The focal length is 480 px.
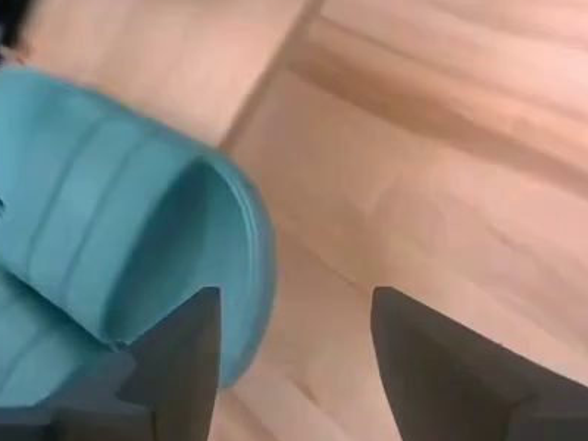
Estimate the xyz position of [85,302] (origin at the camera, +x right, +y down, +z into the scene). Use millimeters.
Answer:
(-93, 36, 205)

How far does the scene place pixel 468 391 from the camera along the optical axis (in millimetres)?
70

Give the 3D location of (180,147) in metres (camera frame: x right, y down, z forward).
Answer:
(-0.049, -0.031, 0.200)

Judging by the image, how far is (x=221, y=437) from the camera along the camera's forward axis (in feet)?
1.286

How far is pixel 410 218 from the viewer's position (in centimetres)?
33.9

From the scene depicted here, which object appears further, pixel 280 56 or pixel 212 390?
pixel 280 56

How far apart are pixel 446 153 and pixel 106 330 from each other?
245 millimetres

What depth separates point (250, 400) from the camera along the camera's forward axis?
0.382 metres

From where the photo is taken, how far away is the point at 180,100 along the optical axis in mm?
263

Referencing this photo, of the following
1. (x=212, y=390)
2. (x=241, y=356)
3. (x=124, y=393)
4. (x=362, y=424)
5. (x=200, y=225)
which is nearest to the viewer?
(x=124, y=393)

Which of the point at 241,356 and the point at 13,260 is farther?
the point at 13,260

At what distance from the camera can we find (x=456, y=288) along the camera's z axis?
321 millimetres

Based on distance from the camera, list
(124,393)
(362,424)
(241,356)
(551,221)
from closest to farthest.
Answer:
(124,393) → (241,356) → (551,221) → (362,424)

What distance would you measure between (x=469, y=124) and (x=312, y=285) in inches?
6.30

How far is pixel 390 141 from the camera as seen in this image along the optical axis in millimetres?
353

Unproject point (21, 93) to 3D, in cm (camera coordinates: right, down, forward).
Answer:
(-15.7, -7.3, 26.0)

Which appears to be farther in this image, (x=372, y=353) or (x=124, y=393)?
(x=372, y=353)

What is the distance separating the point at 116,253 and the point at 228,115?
0.305 ft

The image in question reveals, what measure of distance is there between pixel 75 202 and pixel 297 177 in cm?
20.6

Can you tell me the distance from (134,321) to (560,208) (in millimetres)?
254

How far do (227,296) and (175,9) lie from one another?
175 mm

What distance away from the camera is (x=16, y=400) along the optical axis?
21.8cm

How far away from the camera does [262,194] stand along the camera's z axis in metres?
0.399
